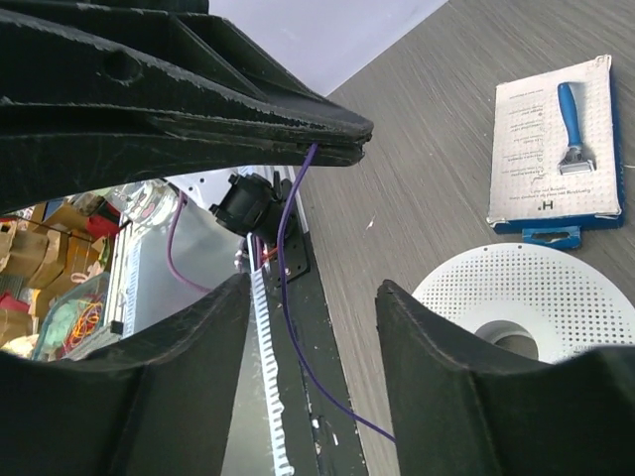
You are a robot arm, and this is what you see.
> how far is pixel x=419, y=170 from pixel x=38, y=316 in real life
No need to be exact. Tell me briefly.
I'd say 2546 millimeters.
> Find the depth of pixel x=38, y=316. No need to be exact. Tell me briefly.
It's roughly 2259 millimeters from the lens.
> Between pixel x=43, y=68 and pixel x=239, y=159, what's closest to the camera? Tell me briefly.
The nearer one is pixel x=43, y=68.
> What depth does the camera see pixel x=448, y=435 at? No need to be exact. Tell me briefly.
Close to 70 millimeters.
